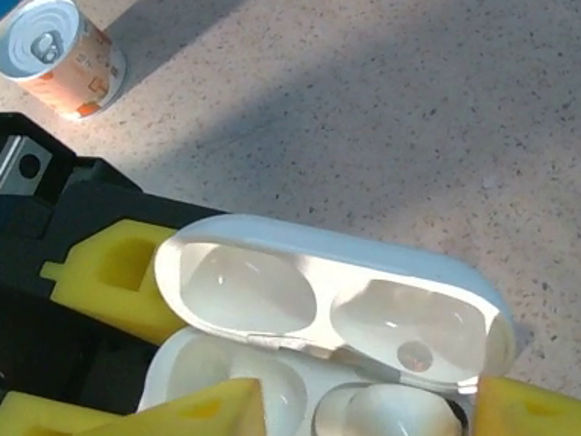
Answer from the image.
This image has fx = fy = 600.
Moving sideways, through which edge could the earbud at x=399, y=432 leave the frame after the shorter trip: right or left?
right
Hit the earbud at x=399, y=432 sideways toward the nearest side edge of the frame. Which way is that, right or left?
right
